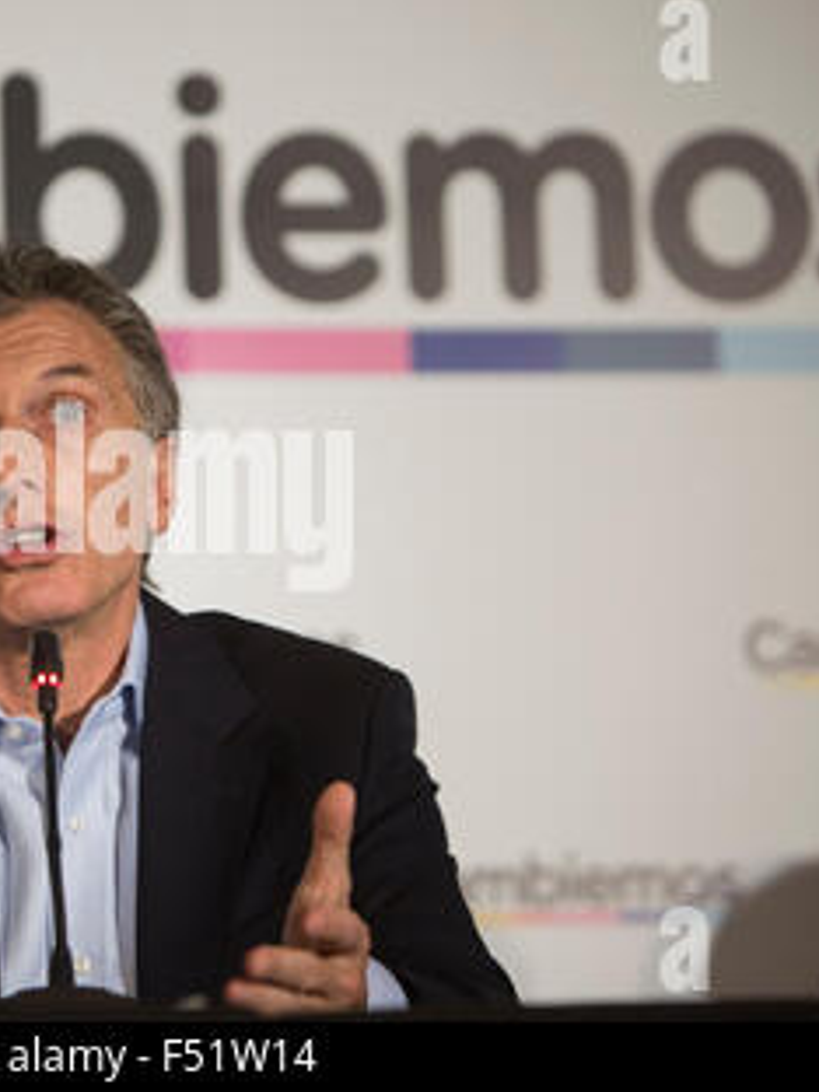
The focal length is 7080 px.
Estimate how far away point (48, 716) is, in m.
3.501
